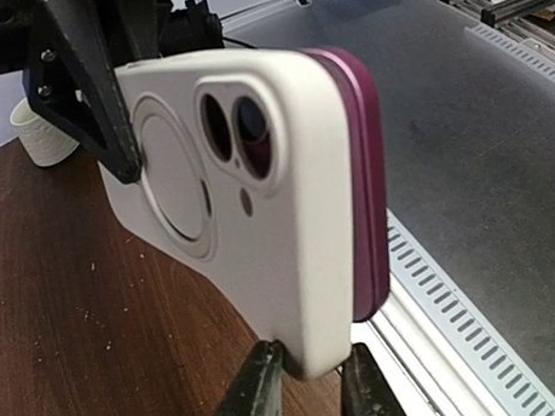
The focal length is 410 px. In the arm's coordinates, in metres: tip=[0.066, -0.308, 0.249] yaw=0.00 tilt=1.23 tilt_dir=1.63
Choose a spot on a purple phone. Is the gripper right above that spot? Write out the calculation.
Purple phone: pixel (351, 76)
Going straight down, the gripper lands at: (311, 361)
Gap right in the picture ~ 0.017 m
Gap up in the picture ~ 0.037 m
Picture right, in the arm's axes = (cos(yaw), sin(yaw)) = (cos(0.00), sin(0.00)) = (1.000, 0.000)
Picture up, in the arm's axes = (-sin(yaw), cos(yaw)) = (0.000, 1.000)
Move = gap right * picture right + gap up * picture up = 0.017 * (1.000, 0.000) + 0.037 * (0.000, 1.000) = (0.017, 0.037) m
Target = tip + move = (0.066, -0.308) + (0.017, 0.037) = (0.083, -0.271) m
Distance to move = sqrt(0.017**2 + 0.037**2) = 0.041 m
Lined up (within 0.02 m)? 0.041 >= 0.02, so no
